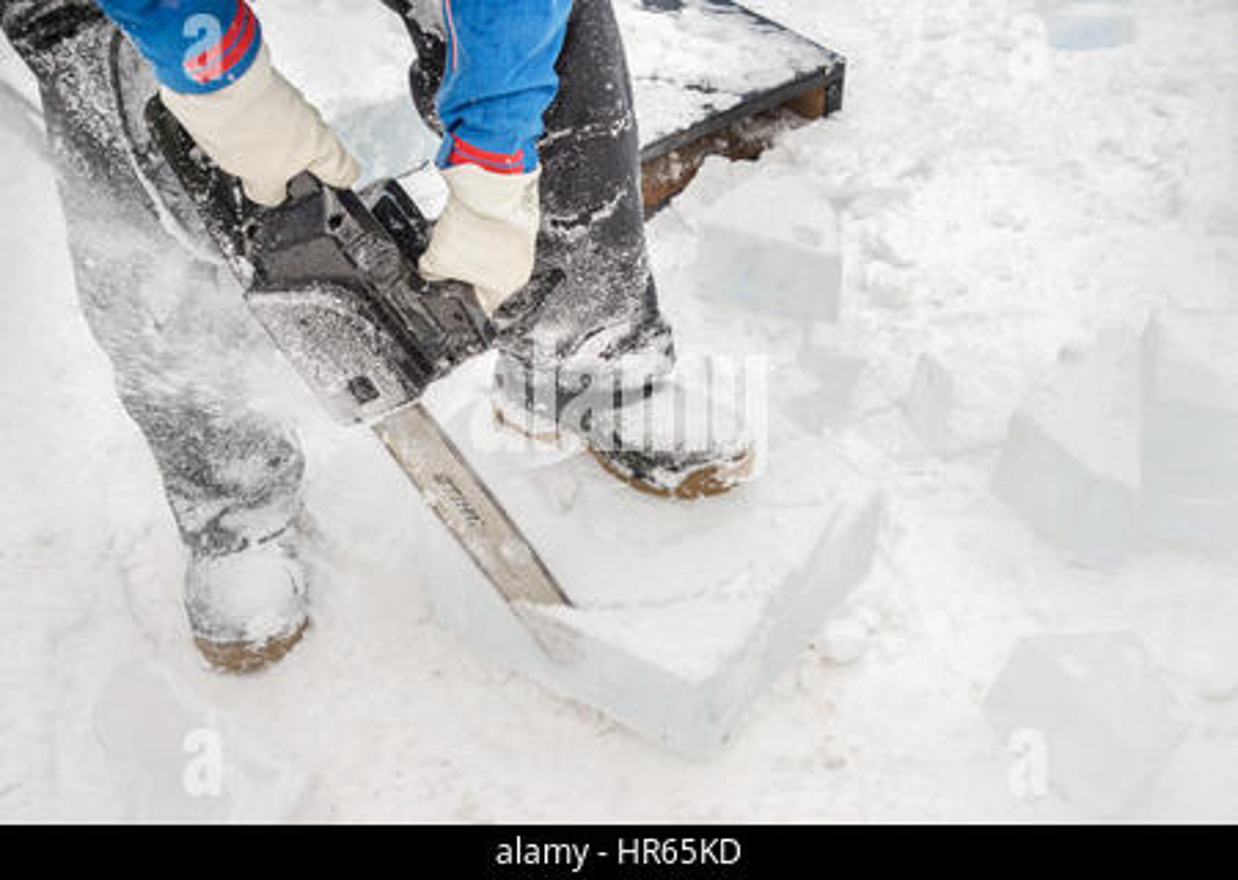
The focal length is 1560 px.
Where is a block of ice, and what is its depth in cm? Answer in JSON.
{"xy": [653, 576], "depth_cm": 186.2}
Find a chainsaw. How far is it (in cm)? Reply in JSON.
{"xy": [361, 328], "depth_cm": 158.6}
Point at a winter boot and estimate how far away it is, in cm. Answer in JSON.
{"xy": [636, 427], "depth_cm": 190.6}
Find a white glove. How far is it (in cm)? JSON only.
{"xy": [262, 133], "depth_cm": 152.4}
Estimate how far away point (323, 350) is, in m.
1.60
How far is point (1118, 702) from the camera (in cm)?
174.2
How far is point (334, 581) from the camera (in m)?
2.05
